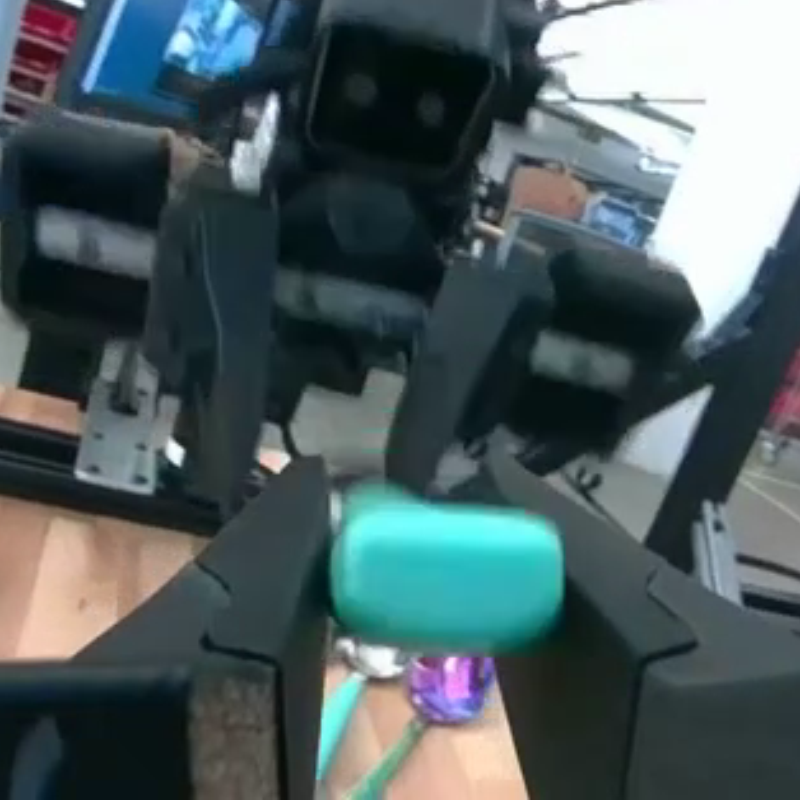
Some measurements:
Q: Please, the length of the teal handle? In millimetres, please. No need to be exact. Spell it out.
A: Twenty-one millimetres
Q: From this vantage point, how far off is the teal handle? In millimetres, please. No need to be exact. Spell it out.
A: Seventy-four millimetres
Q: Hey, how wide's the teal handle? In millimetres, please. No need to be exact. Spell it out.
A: Thirteen millimetres
